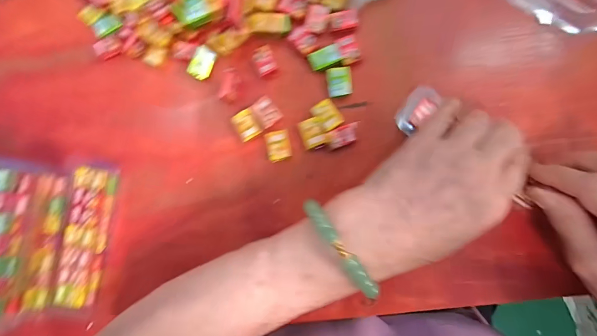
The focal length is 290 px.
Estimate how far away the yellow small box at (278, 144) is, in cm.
25.3
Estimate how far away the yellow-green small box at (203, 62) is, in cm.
26.0
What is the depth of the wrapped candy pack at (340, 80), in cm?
25.1
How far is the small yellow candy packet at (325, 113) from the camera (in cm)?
25.1
